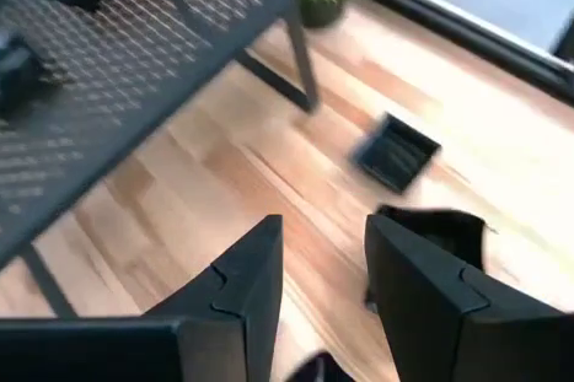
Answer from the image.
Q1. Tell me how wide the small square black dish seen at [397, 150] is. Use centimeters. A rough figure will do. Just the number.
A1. 6

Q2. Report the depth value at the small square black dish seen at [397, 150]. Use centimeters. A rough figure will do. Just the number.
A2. 38

